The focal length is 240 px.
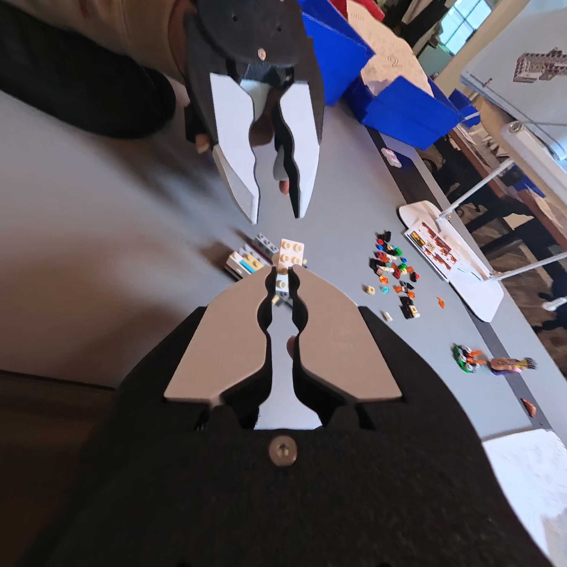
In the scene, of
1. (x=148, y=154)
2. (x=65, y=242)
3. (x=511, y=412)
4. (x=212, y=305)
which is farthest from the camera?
(x=511, y=412)

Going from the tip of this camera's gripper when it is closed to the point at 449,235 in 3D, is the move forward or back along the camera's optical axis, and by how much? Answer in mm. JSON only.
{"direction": "forward", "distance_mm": 295}

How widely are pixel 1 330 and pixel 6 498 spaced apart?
7.6 cm

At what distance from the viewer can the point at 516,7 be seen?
323.4cm

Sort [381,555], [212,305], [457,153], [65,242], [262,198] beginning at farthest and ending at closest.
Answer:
1. [457,153]
2. [262,198]
3. [65,242]
4. [212,305]
5. [381,555]

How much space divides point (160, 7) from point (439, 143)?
2074 millimetres

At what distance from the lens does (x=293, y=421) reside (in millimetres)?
167

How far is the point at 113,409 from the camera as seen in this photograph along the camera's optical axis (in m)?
0.060

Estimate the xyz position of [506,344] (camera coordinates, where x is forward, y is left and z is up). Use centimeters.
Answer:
(36.2, -33.9, -9.3)

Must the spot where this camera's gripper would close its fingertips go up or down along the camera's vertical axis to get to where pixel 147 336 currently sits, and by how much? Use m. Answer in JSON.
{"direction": "down", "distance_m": 0.042}

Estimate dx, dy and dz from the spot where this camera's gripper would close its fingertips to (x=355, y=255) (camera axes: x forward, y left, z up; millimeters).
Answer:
(148, -89, 26)

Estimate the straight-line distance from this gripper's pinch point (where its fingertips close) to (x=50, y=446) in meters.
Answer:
0.134

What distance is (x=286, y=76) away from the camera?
17.3 cm

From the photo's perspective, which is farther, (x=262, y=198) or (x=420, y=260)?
(x=420, y=260)

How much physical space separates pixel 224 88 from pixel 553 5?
1.345 feet

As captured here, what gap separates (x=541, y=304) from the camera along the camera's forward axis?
2777 millimetres

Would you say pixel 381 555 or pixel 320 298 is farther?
pixel 320 298

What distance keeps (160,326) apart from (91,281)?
51mm

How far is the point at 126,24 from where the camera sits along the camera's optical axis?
0.191m

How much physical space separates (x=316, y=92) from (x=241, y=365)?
0.656 ft

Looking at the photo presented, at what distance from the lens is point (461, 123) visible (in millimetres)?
1709

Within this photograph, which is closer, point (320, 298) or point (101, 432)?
point (101, 432)

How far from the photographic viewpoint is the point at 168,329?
0.158 meters

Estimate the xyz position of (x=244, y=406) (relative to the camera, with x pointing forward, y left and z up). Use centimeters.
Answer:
(7.1, 1.2, -3.7)

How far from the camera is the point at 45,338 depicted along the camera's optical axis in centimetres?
12.8

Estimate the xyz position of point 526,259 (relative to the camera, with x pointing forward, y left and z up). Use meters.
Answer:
(3.431, -3.512, 0.351)

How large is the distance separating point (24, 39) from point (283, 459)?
13.35 inches
